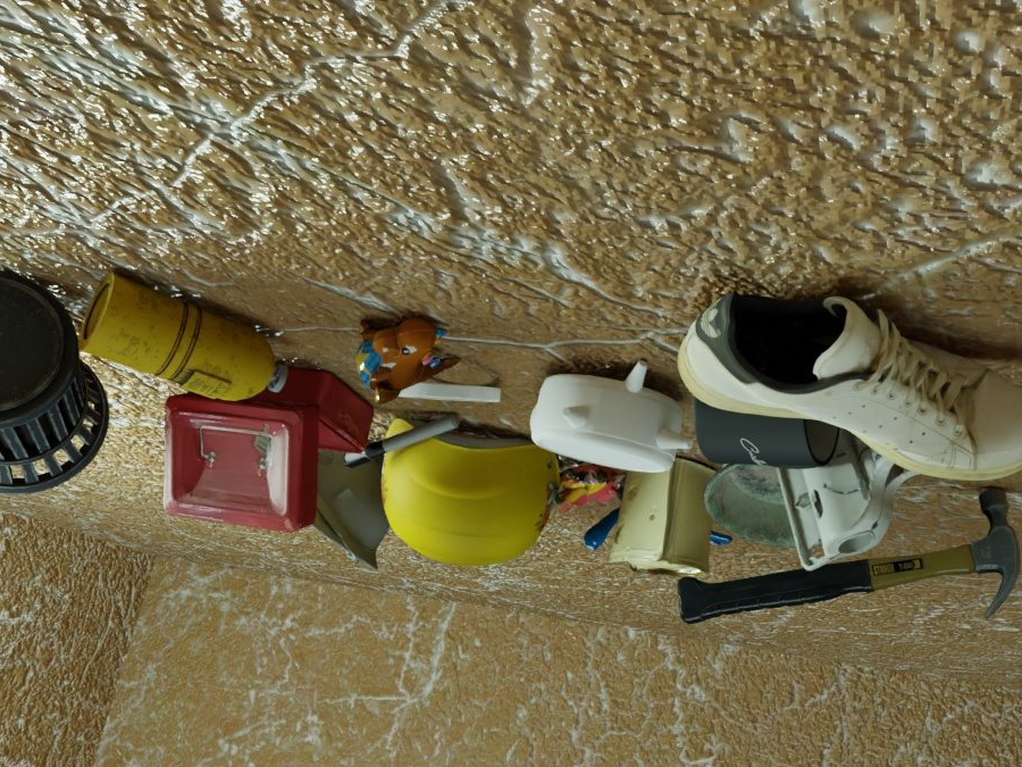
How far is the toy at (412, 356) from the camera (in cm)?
86.3
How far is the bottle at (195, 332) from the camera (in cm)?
89.8
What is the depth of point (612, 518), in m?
1.269
